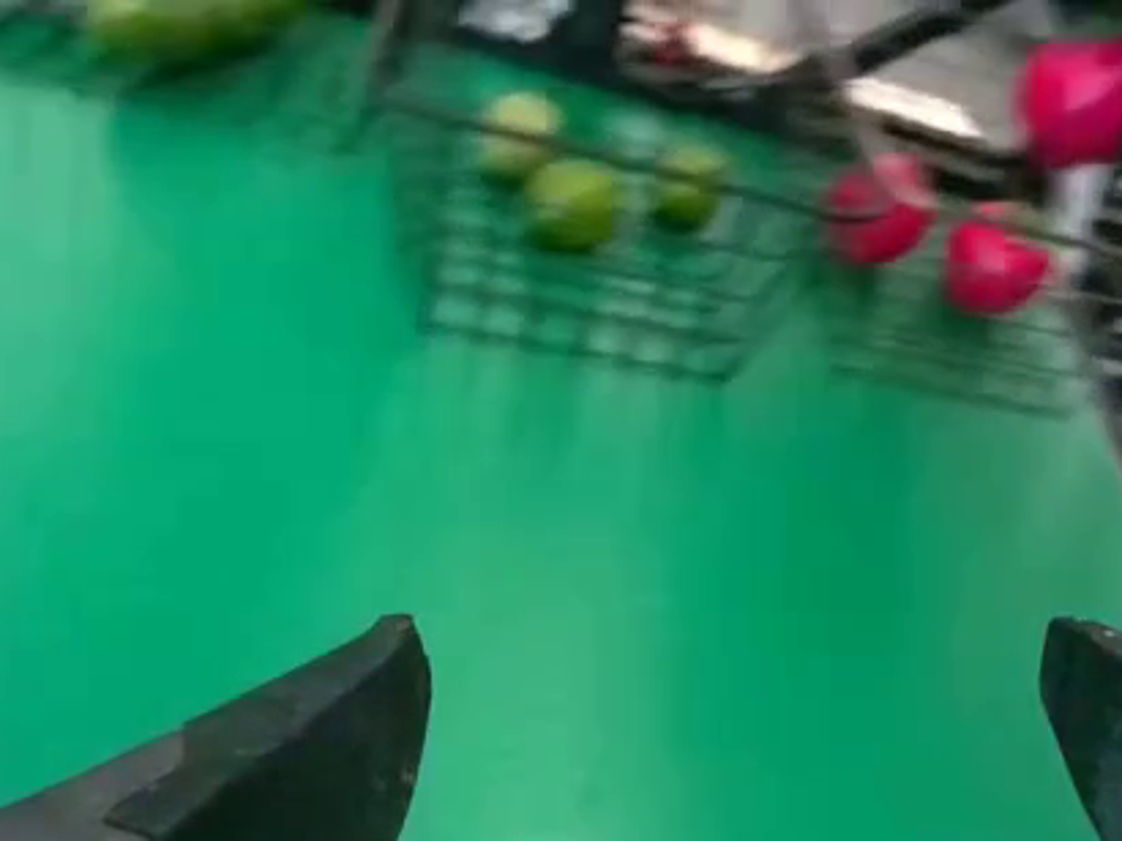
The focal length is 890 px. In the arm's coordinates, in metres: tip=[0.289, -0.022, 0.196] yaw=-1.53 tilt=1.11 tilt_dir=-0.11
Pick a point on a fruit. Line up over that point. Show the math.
Fruit: at (1093, 96)
Where the gripper would land: below the image
Gap right in the image ≈ 0.205 m
Gap up in the image ≈ 0.354 m
Image right, in the arm's axes = (cos(yaw), sin(yaw)) = (cos(-1.53), sin(-1.53)) = (0.041, -0.999)
Image up, in the arm's axes = (-sin(yaw), cos(yaw)) = (0.999, 0.041)
Move = gap right × image right + gap up × image up = 0.205 × (0.041, -0.999) + 0.354 × (0.999, 0.041) = (0.362, -0.190) m
New position = tip + move = (0.289, -0.022) + (0.362, -0.190) = (0.651, -0.212) m
Length of the move = √(0.362² + (-0.190)²) = 0.409 m
Lined up before the move (within 0.02 m)? 0.409 ≥ 0.02, so no
